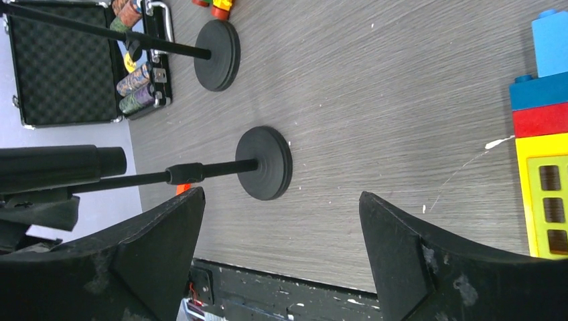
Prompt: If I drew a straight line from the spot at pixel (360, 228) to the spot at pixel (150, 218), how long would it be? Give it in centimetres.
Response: 27.4 cm or so.

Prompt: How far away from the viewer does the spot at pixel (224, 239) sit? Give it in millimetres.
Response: I'd estimate 530 mm.

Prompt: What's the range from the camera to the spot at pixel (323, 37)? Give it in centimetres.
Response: I'd estimate 33.8 cm.

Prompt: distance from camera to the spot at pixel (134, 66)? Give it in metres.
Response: It's roughly 0.662 m from the lens.

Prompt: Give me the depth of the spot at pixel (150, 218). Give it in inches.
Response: 3.9 in from the camera.

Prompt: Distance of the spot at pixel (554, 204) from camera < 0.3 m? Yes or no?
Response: yes

